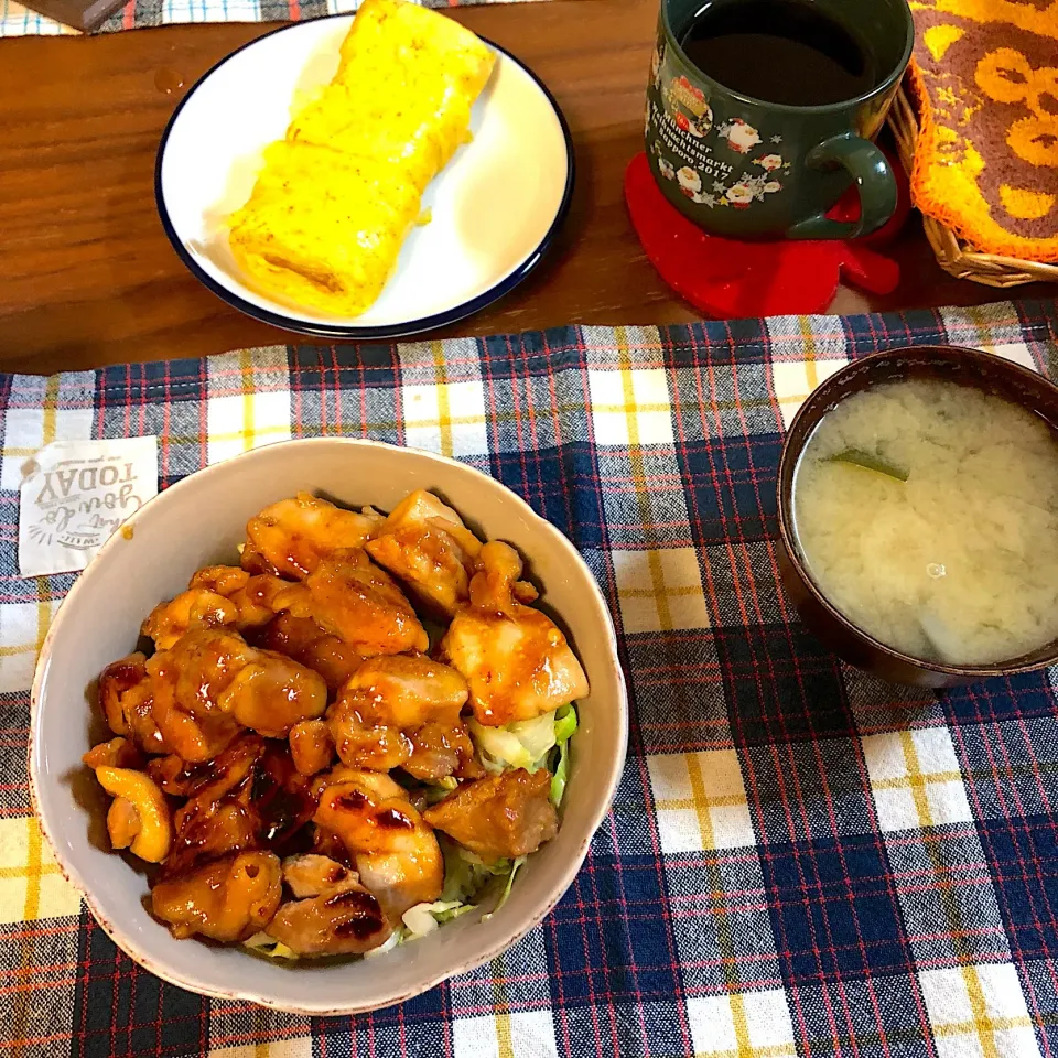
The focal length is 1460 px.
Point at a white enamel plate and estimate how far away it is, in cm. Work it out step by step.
Location: (462, 200)
Opposite edges: (158, 153), (564, 213)
Size in the image = √((564 - 158)² + (213 - 153)²) = 410 px
Physical size ≈ 15.8 cm
Distance from the camera = focal length · physical size / size in the image = 1460 · 15.8 / 410 = 56.3 cm
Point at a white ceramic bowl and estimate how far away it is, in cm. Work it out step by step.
Location: (209, 540)
Opposite edges: (33, 769), (615, 646)
Size in the image = √((615 - 33)² + (769 - 646)²) = 595 px
Physical size ≈ 16.6 cm
Distance from the camera = focal length · physical size / size in the image = 1460 · 16.6 / 595 = 40.7 cm
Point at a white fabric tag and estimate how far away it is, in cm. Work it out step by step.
Location: (81, 499)
Opposite edges: (19, 557), (152, 436)
Size in the image = √((152 - 19)² + (557 - 436)²) = 180 px
Physical size ≈ 6.2 cm
Distance from the camera = focal length · physical size / size in the image = 1460 · 6.2 / 180 = 50.3 cm
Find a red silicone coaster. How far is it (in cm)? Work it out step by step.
Location: (755, 263)
Opposite edges: (640, 239), (898, 279)
Size in the image = √((898 - 640)² + (279 - 239)²) = 261 px
Physical size ≈ 9.9 cm
Distance from the camera = focal length · physical size / size in the image = 1460 · 9.9 / 261 = 55.4 cm
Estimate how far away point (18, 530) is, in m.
0.493
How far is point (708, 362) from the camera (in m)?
0.533
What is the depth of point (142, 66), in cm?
59.6
